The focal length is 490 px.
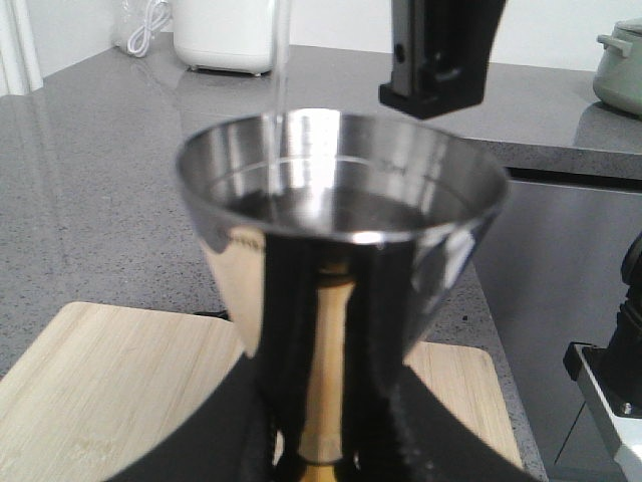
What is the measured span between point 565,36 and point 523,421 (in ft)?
3.835

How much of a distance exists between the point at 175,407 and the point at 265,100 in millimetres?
635

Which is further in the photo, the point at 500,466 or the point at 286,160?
the point at 286,160

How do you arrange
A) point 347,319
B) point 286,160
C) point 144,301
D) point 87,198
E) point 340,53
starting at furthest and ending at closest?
point 340,53 > point 87,198 > point 144,301 > point 286,160 > point 347,319

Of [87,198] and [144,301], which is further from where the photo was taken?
[87,198]

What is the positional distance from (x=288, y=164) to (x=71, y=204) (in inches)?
17.43

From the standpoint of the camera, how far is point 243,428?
7.0 cm

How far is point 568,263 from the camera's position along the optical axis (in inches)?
32.27

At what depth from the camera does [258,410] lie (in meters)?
0.075

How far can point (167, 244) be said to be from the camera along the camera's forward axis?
0.433m

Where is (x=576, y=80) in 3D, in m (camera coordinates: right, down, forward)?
(0.589, -0.323, 1.155)

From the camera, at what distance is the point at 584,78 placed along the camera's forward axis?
1.186 metres

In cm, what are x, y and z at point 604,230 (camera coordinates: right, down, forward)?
(44.4, 1.5, 78.4)

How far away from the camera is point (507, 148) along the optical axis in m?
0.740

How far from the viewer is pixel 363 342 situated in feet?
0.212

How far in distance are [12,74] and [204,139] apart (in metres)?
0.799

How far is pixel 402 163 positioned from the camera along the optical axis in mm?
101
